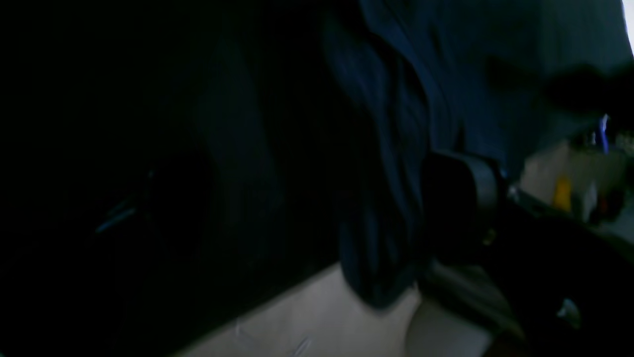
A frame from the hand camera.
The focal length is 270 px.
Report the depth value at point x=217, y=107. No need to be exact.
14 centimeters.
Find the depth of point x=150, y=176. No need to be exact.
13 centimeters.
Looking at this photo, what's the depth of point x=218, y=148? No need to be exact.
14 centimeters.
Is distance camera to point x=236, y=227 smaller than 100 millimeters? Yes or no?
No.
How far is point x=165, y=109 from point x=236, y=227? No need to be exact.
7 centimeters.
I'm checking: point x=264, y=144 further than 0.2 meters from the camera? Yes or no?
No.
